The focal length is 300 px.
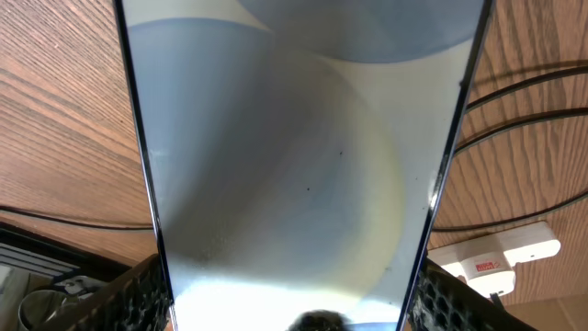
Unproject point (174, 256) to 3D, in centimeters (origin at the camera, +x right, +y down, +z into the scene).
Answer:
(-3.4, 2.5, 8.2)

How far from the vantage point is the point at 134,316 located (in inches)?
2.84

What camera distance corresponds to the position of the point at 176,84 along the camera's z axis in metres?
0.064

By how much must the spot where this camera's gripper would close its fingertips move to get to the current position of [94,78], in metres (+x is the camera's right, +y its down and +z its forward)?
(-0.121, -0.087, 0.084)

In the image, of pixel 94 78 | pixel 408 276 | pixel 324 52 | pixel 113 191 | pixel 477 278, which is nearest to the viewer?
pixel 324 52

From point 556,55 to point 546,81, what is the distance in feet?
0.051

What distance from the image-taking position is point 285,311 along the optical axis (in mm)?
91

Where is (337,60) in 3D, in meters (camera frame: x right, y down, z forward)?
(0.009, -0.022, 0.062)

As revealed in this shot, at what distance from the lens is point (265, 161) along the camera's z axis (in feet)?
0.234

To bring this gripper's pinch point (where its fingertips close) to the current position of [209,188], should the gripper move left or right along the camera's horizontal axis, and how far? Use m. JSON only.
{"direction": "left", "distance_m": 0.020}

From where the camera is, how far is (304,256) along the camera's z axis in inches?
3.25

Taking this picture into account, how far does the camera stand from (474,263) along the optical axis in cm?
34.4

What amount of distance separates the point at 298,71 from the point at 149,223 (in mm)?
303

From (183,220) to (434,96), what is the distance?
0.220 feet

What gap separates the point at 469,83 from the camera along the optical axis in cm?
6.2

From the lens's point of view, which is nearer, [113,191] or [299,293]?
[299,293]

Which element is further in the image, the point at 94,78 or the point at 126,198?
the point at 126,198

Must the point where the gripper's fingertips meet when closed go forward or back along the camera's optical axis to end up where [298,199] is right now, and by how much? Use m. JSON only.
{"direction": "back", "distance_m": 0.020}

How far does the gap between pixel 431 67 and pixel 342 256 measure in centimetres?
5.2

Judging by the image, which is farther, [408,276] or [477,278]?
[477,278]

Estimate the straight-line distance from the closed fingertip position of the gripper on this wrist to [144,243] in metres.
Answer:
0.306

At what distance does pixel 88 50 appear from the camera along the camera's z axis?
0.542 ft

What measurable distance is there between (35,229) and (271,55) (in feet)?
1.227

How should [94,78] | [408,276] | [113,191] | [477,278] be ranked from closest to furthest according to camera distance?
[408,276] < [94,78] < [113,191] < [477,278]

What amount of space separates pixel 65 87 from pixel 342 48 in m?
0.196

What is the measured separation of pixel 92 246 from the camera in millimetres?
345

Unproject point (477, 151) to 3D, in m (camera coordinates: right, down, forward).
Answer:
(0.150, -0.012, 0.244)
